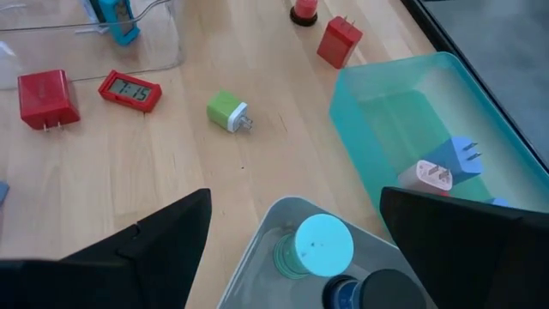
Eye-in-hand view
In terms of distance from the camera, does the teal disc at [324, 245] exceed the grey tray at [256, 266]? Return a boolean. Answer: false
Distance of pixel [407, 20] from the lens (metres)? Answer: 0.507
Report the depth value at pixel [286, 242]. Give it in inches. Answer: 9.9
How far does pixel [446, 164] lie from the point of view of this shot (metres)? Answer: 0.323
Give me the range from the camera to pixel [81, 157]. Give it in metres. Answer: 0.301
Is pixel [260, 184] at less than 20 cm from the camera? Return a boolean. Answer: false
